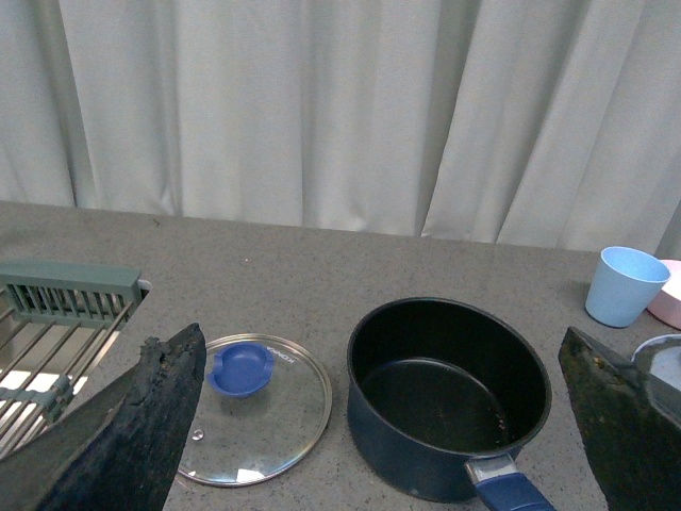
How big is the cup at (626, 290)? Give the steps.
Actual span ≈ 10.3 cm
Edge pixels: (615, 326), (639, 251)
Span in pixels = sqrt((639 - 615)^2 + (326 - 251)^2) = 79 px
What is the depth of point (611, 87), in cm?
55.2
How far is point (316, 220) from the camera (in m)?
0.717
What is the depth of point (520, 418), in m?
0.372
